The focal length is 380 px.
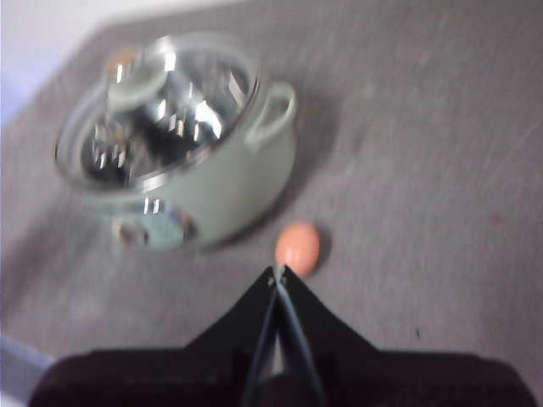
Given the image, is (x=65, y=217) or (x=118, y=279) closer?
(x=118, y=279)

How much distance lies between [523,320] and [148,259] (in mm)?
390

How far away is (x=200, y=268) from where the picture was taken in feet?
1.430

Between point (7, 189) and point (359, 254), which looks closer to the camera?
point (359, 254)

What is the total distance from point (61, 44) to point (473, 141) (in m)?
1.098

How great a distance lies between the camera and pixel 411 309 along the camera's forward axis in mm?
336

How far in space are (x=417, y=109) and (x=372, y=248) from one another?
19.2cm

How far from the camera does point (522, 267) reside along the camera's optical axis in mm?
326

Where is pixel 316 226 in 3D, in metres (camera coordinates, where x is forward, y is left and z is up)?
(0.416, -0.042, -0.027)

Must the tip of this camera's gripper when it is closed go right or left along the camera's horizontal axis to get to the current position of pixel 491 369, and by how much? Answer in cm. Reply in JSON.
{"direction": "right", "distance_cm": 3.1}

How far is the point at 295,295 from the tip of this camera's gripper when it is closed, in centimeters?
2.9

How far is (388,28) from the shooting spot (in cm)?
57.0

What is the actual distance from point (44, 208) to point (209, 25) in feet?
1.525

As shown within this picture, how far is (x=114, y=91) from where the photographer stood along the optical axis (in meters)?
0.376

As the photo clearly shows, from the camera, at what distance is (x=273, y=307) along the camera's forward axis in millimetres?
105

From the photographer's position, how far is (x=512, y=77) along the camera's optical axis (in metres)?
0.440

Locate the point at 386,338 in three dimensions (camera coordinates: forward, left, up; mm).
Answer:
(329, -93, -117)

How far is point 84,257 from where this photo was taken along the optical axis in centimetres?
50.7

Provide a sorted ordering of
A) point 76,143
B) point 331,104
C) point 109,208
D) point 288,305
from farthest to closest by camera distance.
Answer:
point 331,104 > point 76,143 > point 109,208 > point 288,305

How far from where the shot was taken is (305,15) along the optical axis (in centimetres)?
67.2

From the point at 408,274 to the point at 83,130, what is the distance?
0.393 meters

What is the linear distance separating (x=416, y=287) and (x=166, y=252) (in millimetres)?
287

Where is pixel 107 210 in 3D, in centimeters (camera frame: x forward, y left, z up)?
(36.5, 16.3, -0.8)

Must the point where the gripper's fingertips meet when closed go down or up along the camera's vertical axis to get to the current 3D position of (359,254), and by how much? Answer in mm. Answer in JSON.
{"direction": "down", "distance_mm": 27}

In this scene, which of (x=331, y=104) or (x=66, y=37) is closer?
(x=331, y=104)

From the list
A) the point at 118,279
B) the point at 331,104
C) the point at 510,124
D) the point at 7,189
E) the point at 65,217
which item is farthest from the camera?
the point at 7,189

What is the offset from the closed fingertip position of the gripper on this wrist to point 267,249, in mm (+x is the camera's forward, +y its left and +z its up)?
(287, 12, -27)
